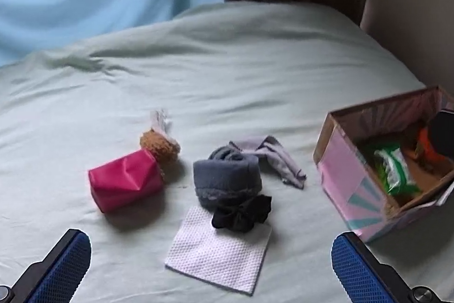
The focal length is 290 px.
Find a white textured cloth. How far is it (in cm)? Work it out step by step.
Position in the image: (221, 256)
Edges: (176, 234), (262, 261)
Apparent span = sqrt((262 - 176)^2 + (261 - 234)^2) = 90 px
Physical span ≈ 11.6 cm
Depth = focal length * physical span / apparent span = 290 * 11.6 / 90 = 37.4 cm
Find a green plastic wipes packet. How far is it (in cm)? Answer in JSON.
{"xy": [393, 170], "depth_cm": 38.5}
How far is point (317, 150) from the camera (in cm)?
43.2
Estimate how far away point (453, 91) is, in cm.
64.6
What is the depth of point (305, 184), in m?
0.429
